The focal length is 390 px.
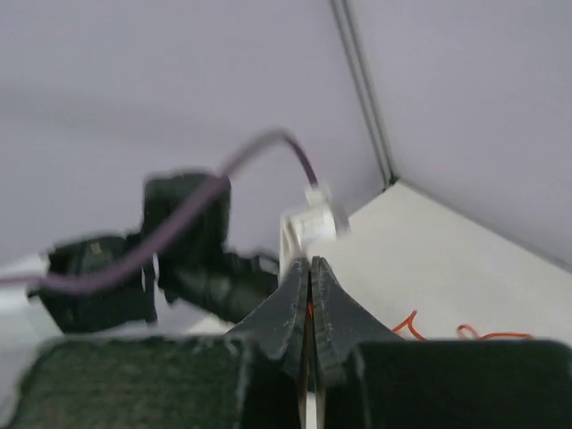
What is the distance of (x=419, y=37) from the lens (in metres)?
0.576

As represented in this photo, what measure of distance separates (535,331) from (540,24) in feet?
1.293

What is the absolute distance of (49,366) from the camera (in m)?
0.033

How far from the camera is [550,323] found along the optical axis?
508mm

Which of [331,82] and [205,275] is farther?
[331,82]

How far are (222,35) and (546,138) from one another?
19.96 inches

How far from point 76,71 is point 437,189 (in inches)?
26.21

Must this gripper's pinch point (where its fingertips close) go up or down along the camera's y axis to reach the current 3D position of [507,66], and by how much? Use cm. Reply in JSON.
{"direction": "up", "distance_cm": 20.9}

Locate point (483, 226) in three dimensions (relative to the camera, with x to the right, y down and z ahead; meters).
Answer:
(0.365, 0.022, 0.683)

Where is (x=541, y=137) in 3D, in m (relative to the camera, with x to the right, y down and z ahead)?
(0.341, -0.103, 0.489)

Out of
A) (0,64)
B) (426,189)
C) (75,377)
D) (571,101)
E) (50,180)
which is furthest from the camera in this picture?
(426,189)

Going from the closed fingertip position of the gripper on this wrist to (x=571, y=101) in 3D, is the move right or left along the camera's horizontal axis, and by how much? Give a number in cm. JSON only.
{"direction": "right", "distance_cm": 32.4}

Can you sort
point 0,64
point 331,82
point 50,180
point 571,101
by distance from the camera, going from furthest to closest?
point 331,82 → point 50,180 → point 0,64 → point 571,101

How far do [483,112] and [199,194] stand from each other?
0.458 metres

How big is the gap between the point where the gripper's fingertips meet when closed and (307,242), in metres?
0.158

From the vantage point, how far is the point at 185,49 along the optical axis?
0.620m

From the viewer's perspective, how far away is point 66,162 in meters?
0.617

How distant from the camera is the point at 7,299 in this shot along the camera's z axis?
297 millimetres

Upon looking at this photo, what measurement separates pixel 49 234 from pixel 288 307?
674 millimetres

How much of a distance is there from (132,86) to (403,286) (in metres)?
0.546

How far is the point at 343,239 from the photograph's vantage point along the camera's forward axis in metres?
0.798

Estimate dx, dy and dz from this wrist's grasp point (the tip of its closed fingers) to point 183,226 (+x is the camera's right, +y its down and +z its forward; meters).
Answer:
(-0.089, -0.010, 0.157)

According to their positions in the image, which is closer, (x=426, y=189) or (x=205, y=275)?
(x=205, y=275)

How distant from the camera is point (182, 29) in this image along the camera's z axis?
1.993ft

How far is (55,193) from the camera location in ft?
2.062

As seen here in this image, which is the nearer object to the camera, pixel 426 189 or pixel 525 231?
pixel 525 231

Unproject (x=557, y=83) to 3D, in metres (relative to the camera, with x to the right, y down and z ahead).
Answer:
(0.319, -0.154, 0.428)
